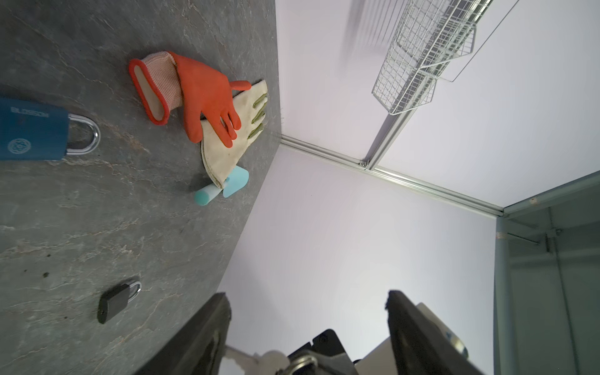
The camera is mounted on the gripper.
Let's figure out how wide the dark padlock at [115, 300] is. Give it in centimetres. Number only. 3.0
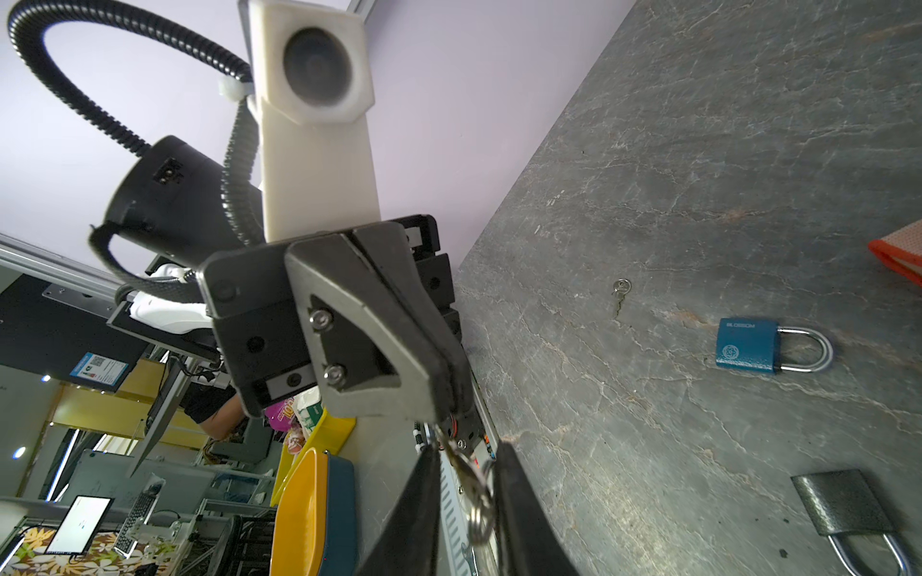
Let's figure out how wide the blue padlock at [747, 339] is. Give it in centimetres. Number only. 3.4
